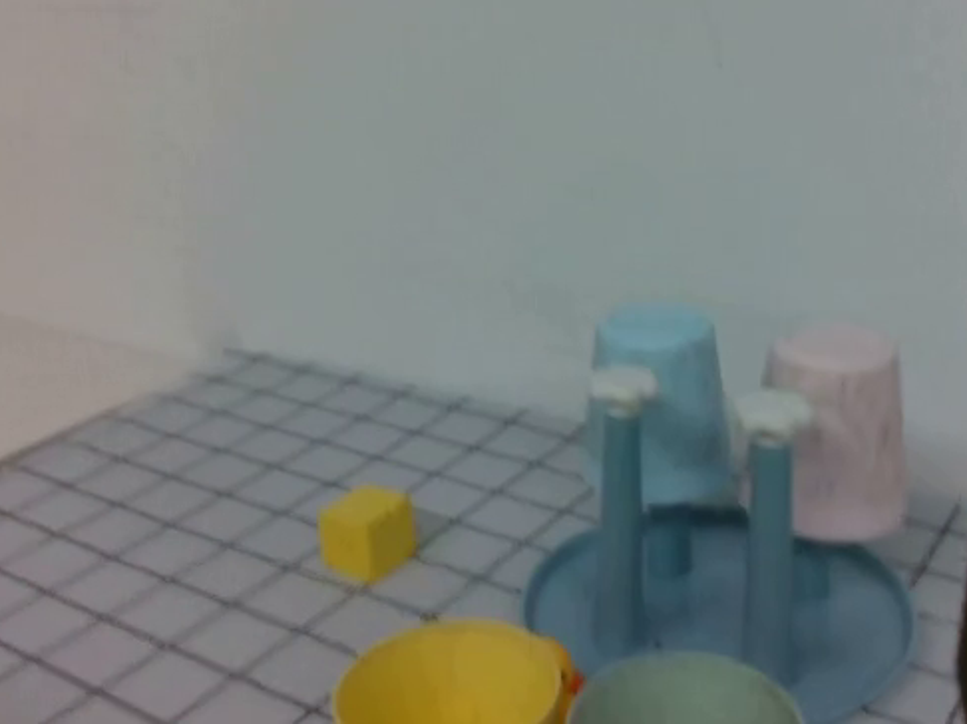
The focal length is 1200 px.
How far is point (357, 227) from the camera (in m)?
0.766
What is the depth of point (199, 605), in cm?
56.4
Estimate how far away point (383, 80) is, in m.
0.716
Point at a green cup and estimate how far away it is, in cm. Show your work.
Position in the image: (651, 689)
Edges: (583, 688), (780, 688)
Size in the image = 780 - 583 = 197 px
Physical size ~ 6.1 cm
Depth = focal length * physical size / size in the image = 1200 * 6.1 / 197 = 37.2 cm
